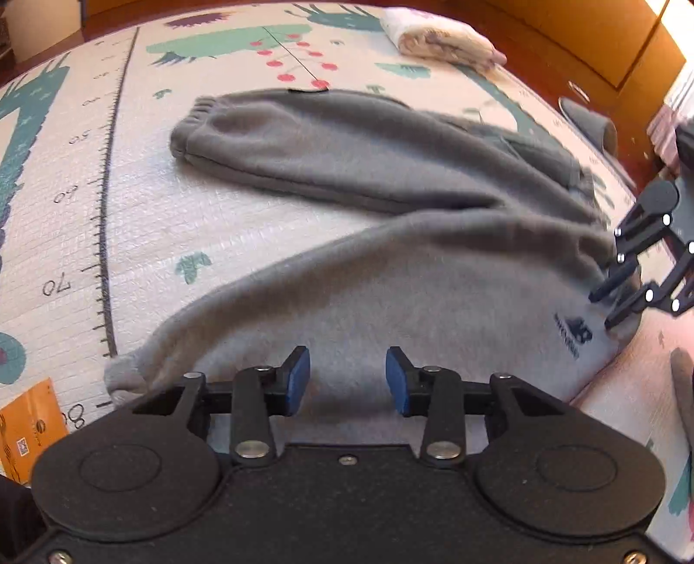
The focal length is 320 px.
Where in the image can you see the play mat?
(143, 216)

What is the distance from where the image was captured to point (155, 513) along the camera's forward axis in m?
0.036

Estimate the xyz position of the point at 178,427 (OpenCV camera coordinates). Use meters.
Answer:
(-0.039, 0.034, 0.061)

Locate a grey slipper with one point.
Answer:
(585, 123)

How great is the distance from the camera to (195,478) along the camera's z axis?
0.048 m

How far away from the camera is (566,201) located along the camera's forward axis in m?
0.239

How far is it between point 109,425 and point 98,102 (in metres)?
0.369

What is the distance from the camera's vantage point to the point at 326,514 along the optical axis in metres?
0.045

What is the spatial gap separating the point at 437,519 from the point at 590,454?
0.036 meters

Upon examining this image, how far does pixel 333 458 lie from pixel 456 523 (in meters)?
0.027

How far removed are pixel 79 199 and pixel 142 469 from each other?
0.231 metres

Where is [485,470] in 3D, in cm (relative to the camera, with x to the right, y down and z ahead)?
(2.6, 3.6, 5.0)

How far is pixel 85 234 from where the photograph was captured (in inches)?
6.47

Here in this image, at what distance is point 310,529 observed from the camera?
4.1 cm

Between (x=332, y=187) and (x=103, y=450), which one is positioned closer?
(x=103, y=450)

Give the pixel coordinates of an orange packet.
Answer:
[26,421]

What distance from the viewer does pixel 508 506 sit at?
0.041 m

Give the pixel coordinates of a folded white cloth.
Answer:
(442,41)

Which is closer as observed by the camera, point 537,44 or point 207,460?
point 207,460

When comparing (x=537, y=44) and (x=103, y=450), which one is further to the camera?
(x=537, y=44)

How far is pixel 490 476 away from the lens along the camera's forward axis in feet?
0.157
